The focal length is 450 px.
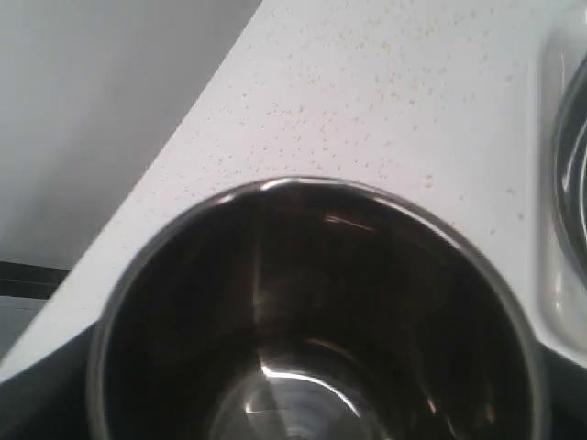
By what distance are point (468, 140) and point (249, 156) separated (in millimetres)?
202

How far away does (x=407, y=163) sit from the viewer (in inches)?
12.57

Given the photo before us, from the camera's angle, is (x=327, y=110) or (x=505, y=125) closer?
(x=505, y=125)

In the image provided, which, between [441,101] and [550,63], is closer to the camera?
[550,63]

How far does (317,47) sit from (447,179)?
0.183 metres

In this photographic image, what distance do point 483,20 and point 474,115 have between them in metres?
0.069

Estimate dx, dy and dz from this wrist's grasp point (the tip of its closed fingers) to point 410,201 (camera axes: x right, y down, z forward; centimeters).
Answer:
(7.9, -3.1, 19.0)

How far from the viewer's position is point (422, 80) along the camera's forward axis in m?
0.330

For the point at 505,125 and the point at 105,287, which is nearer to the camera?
the point at 505,125

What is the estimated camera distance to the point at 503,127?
0.284 m

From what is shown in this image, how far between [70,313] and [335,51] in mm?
431

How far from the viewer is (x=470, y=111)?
300 millimetres

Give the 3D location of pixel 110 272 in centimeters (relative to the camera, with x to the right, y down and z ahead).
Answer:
(-20.6, 8.3, 51.6)

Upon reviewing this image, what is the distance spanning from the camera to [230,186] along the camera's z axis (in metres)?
0.429

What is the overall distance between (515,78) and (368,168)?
112 millimetres

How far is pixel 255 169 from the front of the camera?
16.34 inches

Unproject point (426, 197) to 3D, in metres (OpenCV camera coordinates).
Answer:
(0.090, -0.001, 0.304)

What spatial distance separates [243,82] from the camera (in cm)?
46.2

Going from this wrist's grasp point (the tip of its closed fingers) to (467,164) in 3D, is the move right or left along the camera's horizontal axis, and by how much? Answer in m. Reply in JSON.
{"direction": "right", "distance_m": 0.111}

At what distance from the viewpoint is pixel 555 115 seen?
10.22 inches

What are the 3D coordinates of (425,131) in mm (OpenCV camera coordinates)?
(93, -48, 318)

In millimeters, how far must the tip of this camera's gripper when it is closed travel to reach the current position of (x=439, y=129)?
230

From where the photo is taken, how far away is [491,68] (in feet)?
0.981

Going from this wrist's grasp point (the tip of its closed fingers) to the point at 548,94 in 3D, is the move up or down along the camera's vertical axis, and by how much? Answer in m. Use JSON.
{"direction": "up", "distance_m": 0.093}

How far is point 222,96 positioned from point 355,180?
0.672 feet

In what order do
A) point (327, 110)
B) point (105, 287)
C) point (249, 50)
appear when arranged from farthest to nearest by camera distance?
point (105, 287) > point (249, 50) > point (327, 110)

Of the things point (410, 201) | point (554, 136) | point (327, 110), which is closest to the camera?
point (554, 136)
